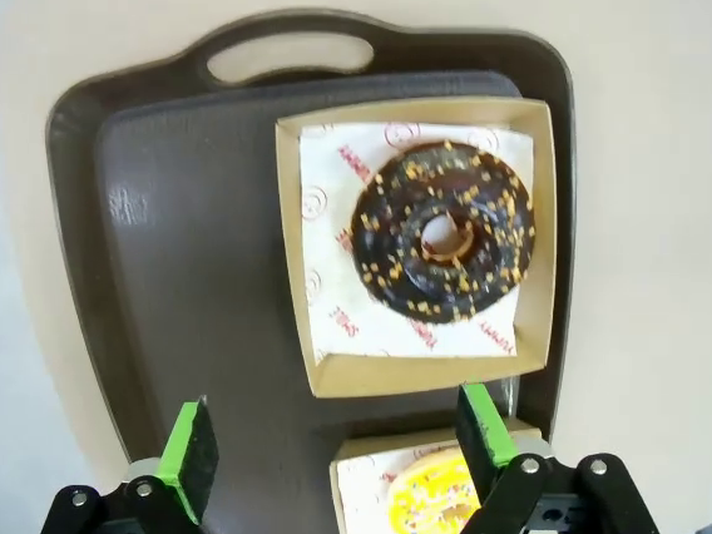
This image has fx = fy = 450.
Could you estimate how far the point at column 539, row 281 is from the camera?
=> Roughly 225 mm.
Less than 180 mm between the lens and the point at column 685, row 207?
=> No.
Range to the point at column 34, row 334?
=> Roughly 275 mm.
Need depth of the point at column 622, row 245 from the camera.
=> Roughly 252 mm.
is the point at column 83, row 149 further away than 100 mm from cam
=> Yes.
